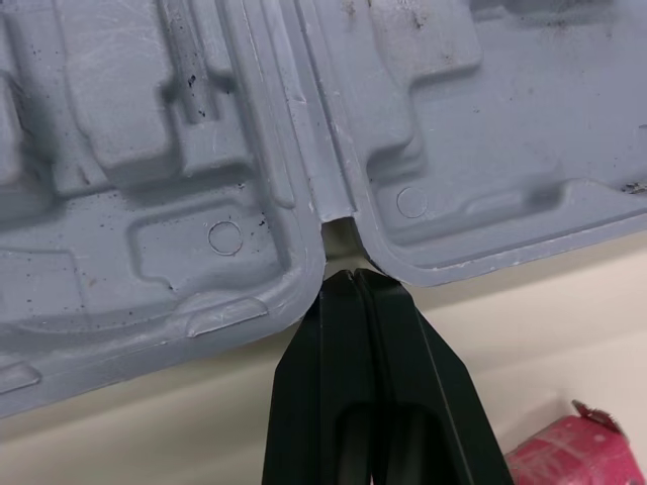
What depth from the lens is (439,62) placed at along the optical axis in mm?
103

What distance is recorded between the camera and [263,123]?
83 mm

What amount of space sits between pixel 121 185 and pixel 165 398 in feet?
0.165

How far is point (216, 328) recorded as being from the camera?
0.265 feet

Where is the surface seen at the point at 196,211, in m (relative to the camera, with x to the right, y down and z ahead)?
(-0.030, -0.008, 0.093)

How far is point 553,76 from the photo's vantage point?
11.3 centimetres

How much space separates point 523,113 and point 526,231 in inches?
1.43

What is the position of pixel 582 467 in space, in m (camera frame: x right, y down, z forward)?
(0.066, 0.057, 0.101)

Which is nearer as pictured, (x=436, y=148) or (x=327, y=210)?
(x=327, y=210)

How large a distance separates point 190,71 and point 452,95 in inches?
2.62

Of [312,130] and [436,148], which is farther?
[436,148]

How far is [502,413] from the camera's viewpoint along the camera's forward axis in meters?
0.106

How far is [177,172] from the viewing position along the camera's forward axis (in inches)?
3.44

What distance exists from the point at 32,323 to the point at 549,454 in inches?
5.13

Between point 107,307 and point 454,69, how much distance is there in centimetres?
10.4

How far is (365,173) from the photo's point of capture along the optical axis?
8.5 centimetres

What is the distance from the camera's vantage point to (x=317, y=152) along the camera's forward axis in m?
0.083

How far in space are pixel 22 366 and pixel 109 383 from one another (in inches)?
0.64

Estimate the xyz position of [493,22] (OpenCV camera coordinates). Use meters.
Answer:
(0.047, -0.062, 0.109)

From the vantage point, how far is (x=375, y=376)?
0.065 m

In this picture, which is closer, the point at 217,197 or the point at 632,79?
the point at 217,197
